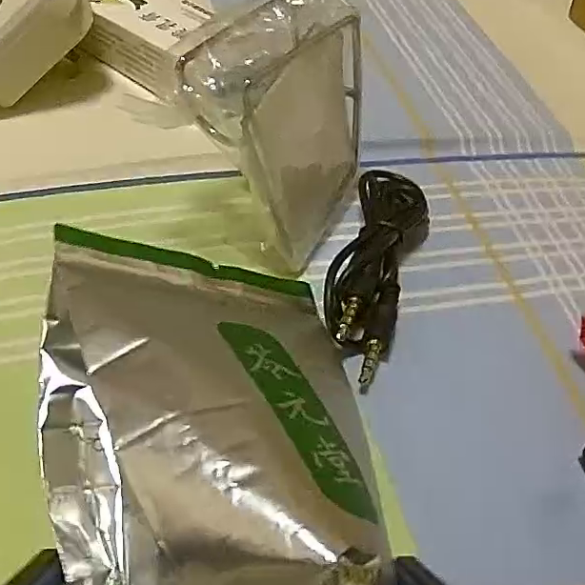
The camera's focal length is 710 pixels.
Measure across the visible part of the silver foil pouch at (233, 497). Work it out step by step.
Physical size ≈ 6.5 cm
Edge pixels: (48, 503), (377, 494)
Size in pixels = sqrt((377 - 48)^2 + (503 - 494)^2) = 329 px
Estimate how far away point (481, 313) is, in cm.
21.5
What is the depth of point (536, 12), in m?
0.346
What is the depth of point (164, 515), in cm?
12.7
